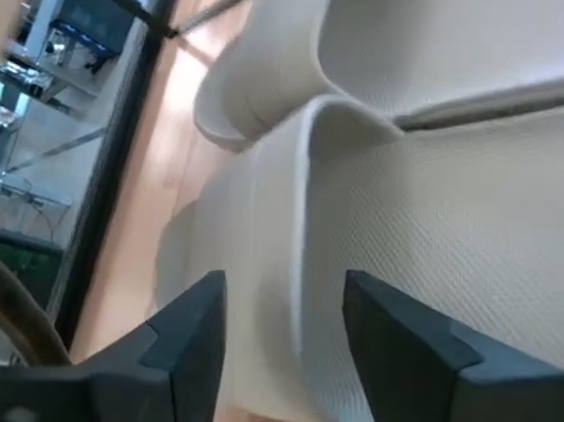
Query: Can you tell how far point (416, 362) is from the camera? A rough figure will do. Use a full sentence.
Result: Point (416, 362) sits 7 cm from the camera.
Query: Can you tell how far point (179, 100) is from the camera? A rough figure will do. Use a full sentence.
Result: Point (179, 100) sits 32 cm from the camera.
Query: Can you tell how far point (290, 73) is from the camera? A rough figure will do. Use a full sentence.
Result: Point (290, 73) sits 15 cm from the camera.
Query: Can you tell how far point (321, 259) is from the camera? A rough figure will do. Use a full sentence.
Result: Point (321, 259) sits 15 cm from the camera.
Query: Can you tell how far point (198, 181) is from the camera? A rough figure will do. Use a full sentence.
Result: Point (198, 181) sits 27 cm from the camera.
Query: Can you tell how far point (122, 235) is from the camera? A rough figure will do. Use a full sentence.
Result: Point (122, 235) sits 31 cm from the camera.
